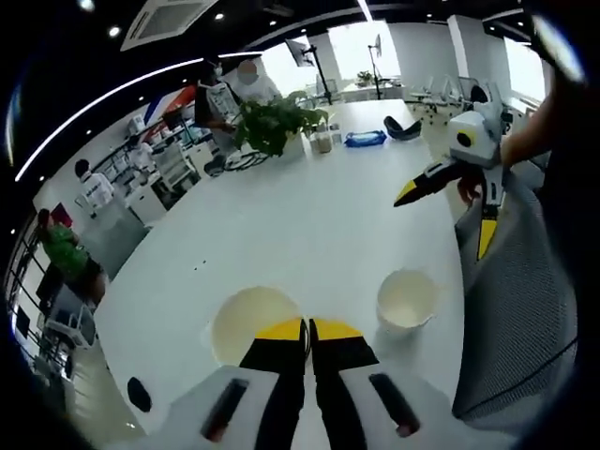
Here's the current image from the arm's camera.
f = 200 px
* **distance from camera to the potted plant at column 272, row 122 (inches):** 25.5
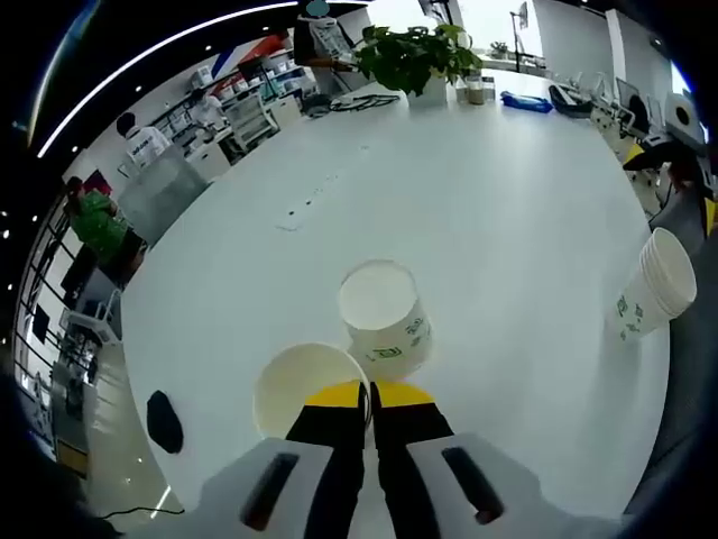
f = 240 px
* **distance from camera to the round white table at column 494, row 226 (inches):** 10.1
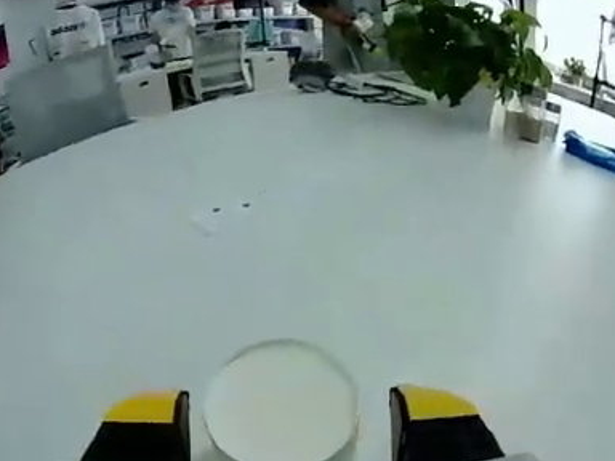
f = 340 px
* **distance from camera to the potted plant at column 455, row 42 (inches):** 20.7
